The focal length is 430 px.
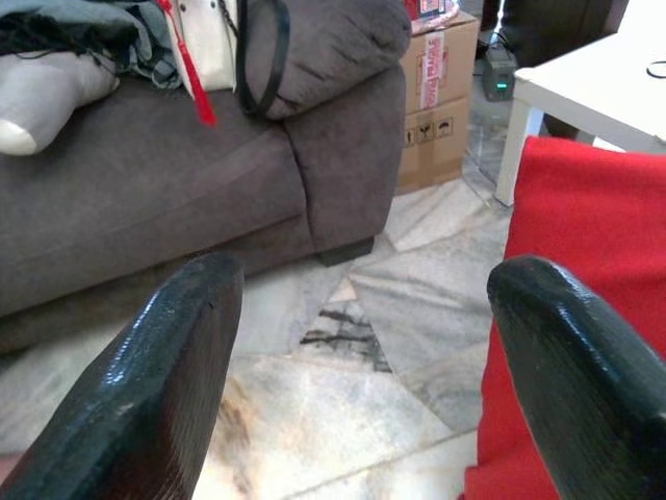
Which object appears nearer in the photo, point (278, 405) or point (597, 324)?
point (597, 324)

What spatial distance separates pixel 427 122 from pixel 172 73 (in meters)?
0.583

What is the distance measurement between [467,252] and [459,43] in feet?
1.547

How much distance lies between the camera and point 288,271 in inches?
40.31

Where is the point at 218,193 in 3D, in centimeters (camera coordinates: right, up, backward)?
(-20.1, 9.8, -72.1)

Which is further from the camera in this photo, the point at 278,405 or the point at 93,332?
the point at 93,332

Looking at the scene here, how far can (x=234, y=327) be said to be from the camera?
0.314ft

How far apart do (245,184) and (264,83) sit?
0.170 m

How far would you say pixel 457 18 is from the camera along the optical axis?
0.909 meters

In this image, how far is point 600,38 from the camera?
96.3 cm

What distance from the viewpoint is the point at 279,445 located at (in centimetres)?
76.6

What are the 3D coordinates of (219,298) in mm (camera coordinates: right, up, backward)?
(-22, -9, -80)

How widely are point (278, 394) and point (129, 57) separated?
700 millimetres

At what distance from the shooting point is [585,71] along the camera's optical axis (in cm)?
85.3

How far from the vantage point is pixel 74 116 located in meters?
0.716

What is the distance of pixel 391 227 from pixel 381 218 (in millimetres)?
163

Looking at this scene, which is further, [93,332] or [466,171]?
[466,171]

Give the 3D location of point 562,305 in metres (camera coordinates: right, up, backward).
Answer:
(0.039, -0.010, -0.073)

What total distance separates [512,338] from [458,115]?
105.7 cm

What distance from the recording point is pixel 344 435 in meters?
0.764

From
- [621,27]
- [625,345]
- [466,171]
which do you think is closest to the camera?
[625,345]

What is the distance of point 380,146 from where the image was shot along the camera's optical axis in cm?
80.1

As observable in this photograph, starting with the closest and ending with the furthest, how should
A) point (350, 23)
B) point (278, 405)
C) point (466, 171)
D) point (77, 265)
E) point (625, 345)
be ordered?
point (625, 345), point (350, 23), point (77, 265), point (278, 405), point (466, 171)
